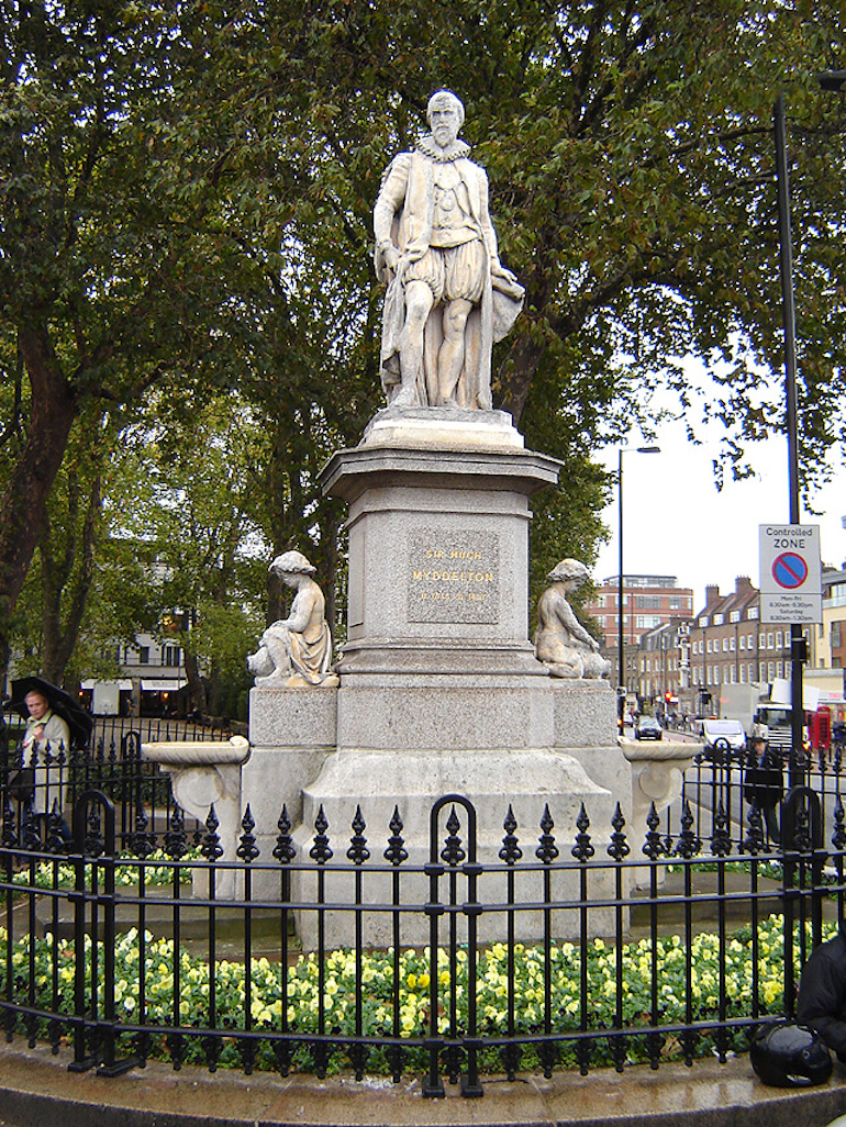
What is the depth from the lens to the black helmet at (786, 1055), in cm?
453.5
